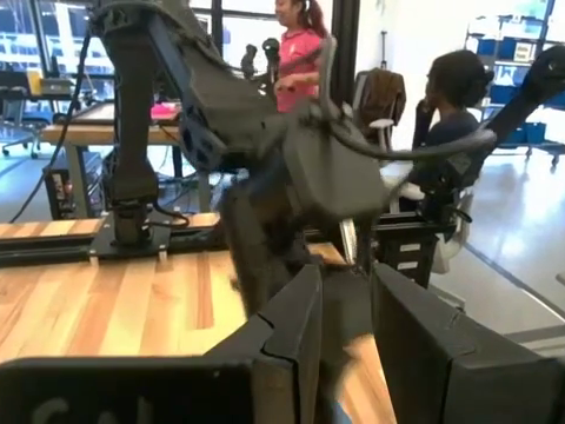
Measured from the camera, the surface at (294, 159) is 8.4 in away.
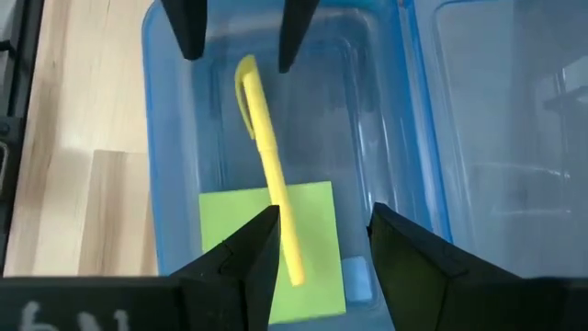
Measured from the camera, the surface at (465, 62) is 7.1 in away.
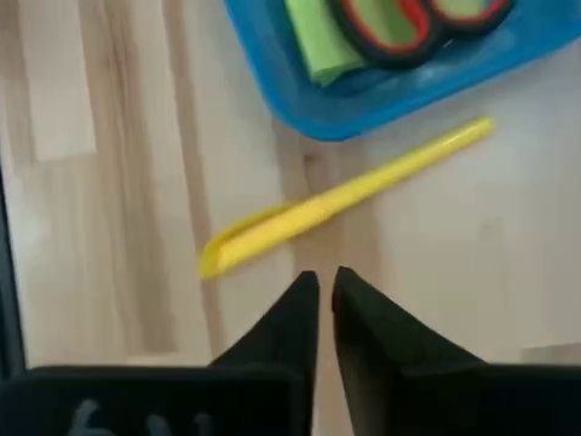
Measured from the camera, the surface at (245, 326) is 7.0 in away.
